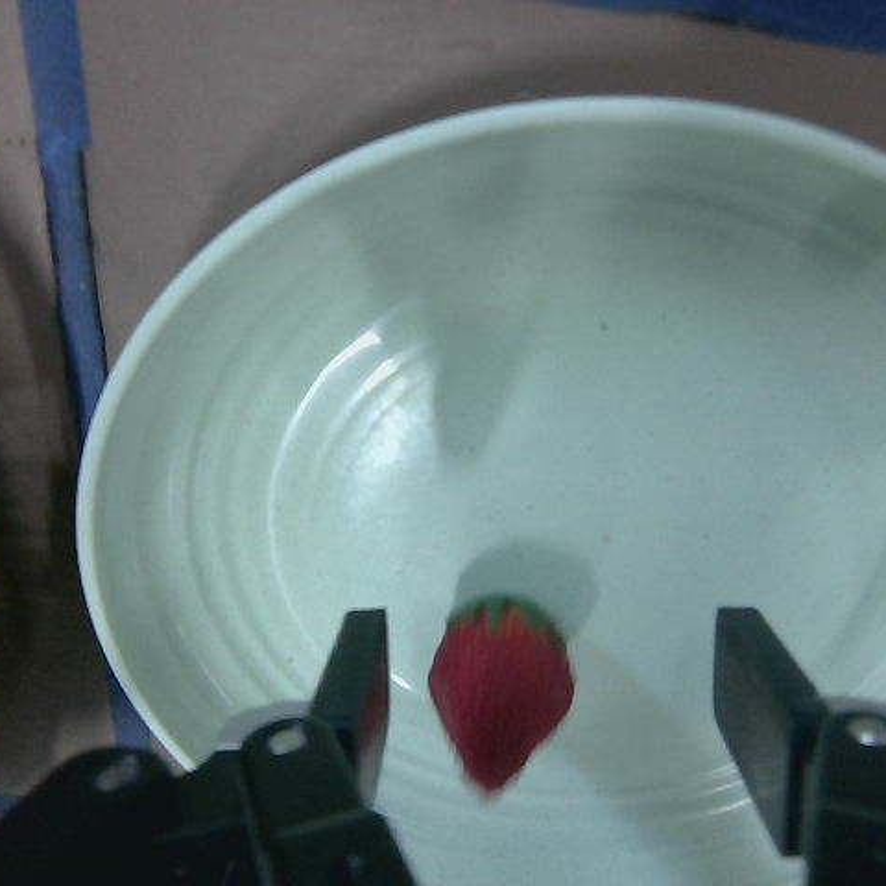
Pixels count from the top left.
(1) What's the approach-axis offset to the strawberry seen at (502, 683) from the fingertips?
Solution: approx. 2.3 cm
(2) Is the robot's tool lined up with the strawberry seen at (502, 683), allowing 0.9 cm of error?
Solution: no
